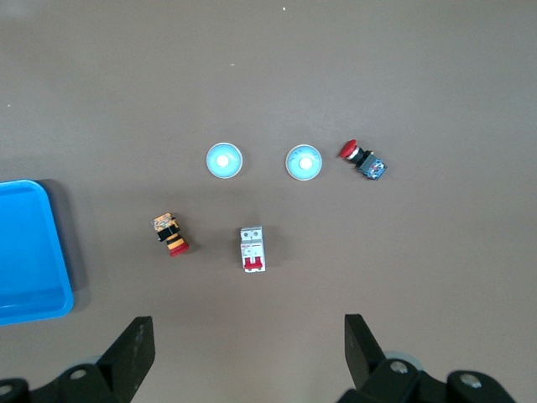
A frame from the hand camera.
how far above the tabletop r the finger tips 17.4 inches.
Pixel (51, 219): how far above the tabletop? 1.2 inches.
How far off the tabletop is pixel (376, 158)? 1.1 inches.
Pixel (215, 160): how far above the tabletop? 1.0 inches.
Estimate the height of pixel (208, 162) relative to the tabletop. 0.7 inches.
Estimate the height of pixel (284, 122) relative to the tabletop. 0.0 inches.
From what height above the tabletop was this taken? 23.4 inches.
